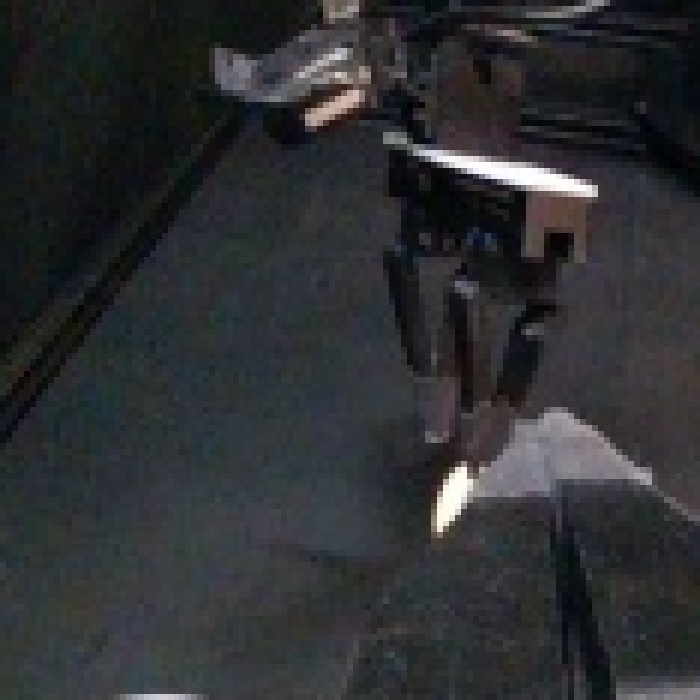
Tell me which of the spot at pixel (92, 332) and the spot at pixel (134, 547) sits nearer to the lens.
Answer:
The spot at pixel (134, 547).
Give me the range from the camera to the spot at pixel (122, 433). (Unit: millimeters)
Answer:
Roughly 627 millimetres.
Not the pixel distance, the real one: how far is the spot at pixel (667, 367) from the spot at pixel (122, 433), in millimeters?
Answer:
Roughly 356 millimetres.
